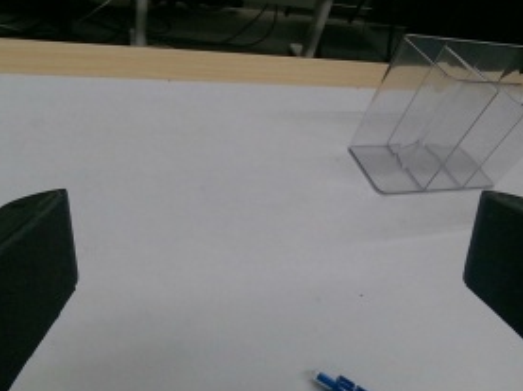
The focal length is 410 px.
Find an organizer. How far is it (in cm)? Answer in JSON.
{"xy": [461, 110], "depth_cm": 28.0}
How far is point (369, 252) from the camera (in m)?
0.273
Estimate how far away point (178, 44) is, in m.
1.698
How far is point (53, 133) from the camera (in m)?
0.286
